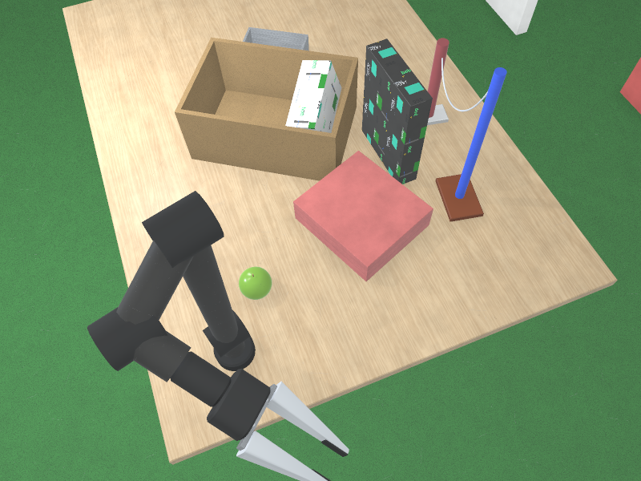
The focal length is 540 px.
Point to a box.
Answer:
[315,97]

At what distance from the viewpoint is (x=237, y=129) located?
1.255 m

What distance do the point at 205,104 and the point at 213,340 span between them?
66.8 centimetres

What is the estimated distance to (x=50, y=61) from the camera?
249.3 cm

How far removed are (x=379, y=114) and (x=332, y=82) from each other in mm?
139

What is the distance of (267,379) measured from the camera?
1.105 metres

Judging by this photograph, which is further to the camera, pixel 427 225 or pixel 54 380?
pixel 54 380

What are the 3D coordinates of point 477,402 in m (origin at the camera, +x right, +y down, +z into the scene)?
(0.482, 0.497, 1.665)

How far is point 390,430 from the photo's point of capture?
163.1cm

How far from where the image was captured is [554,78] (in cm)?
234.6

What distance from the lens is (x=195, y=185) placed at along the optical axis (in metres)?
1.357

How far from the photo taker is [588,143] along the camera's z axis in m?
2.162

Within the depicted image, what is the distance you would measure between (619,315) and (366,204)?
1099 millimetres

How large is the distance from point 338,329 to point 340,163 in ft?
1.412

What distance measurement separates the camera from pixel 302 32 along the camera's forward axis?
64.29 inches

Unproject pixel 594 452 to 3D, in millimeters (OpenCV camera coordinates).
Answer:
(799, 617, 1584)

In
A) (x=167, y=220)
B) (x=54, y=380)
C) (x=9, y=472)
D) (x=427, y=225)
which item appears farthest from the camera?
(x=54, y=380)

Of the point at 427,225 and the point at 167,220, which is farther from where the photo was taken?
the point at 427,225
